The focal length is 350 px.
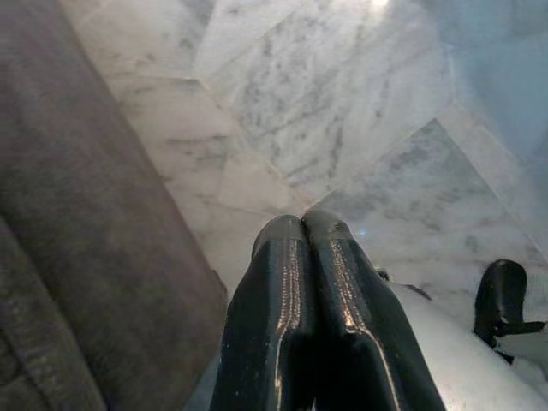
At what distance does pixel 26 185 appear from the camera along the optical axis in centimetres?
22.2

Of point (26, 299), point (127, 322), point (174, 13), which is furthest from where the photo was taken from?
point (174, 13)

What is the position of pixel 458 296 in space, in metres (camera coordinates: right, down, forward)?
(0.327, 0.165, 0.624)

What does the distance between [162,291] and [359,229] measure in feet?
1.41

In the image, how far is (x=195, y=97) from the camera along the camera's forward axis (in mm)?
668

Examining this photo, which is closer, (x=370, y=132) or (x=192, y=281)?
(x=192, y=281)

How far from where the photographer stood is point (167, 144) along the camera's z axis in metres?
0.68

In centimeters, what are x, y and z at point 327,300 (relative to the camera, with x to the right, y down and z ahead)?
(0.9, 1.7, 6.2)

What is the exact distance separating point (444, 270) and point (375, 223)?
150 mm

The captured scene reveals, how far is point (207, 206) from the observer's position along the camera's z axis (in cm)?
66.9

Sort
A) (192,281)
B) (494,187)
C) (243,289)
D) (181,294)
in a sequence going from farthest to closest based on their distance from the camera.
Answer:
(494,187)
(192,281)
(181,294)
(243,289)

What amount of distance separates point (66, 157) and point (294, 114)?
1.483 feet

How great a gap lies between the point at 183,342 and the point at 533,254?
630 millimetres

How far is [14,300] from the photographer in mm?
154

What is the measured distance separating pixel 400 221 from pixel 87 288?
539 mm

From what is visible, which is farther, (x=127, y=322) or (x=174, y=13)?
(x=174, y=13)

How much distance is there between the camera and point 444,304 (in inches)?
24.62

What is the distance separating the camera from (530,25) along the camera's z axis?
23.87 inches

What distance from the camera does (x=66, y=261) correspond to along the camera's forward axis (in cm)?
21.5

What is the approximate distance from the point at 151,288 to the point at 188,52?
54.0 centimetres

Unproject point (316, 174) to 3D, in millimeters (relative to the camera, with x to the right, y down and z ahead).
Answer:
(71, -58, 647)

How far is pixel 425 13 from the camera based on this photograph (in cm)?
62.4

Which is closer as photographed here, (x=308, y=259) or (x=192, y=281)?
(x=308, y=259)
